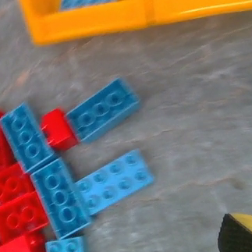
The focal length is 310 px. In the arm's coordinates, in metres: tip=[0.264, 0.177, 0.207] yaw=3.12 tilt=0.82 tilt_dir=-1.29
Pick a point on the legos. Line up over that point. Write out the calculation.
Legos: at (37, 184)
Where the gripper would land: (149, 218)
Error right in the image ≈ -0.096 m
Error up in the image ≈ 0.030 m
Image right, in the arm's axes = (cos(yaw), sin(yaw)) = (cos(3.12), sin(3.12)) = (-1.000, 0.022)
Image up, in the arm's axes = (-sin(yaw), cos(yaw)) = (-0.022, -1.000)
Move = error right × image right + error up × image up = -0.096 × (-1.000, 0.022) + 0.030 × (-0.022, -1.000) = (0.095, -0.032) m
New position = tip + move = (0.264, 0.177) + (0.095, -0.032) = (0.359, 0.145) m
Length of the move = √(0.095² + (-0.032)²) = 0.100 m
Already lined up (within 0.02 m)? 0.100 ≥ 0.02, so no
